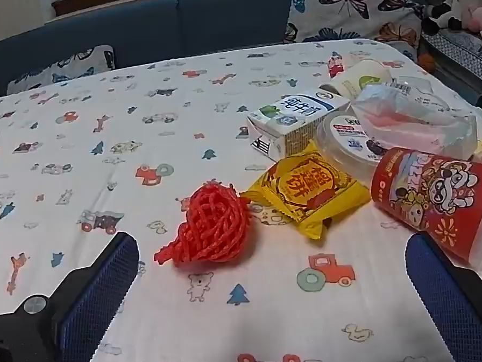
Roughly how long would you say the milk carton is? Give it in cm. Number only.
12.2
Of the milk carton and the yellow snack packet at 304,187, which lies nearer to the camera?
yellow snack packet
